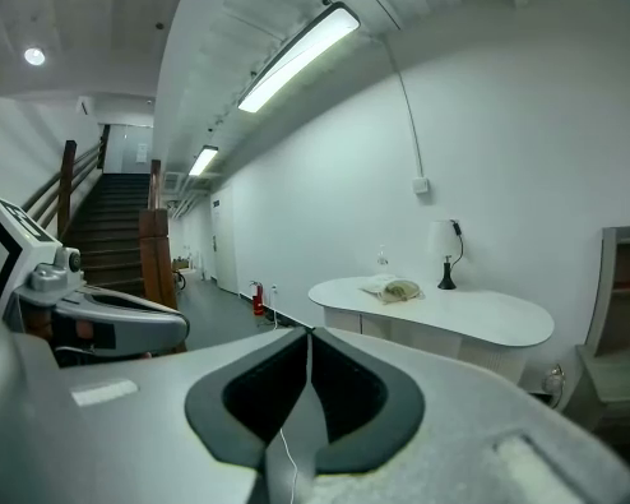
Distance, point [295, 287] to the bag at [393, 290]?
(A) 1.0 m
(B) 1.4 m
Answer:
(B) 1.4 m
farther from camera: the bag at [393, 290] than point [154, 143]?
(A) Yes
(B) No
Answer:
(B) No
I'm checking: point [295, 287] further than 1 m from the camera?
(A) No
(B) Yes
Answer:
(B) Yes
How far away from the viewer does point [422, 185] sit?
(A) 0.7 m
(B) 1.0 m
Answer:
(B) 1.0 m
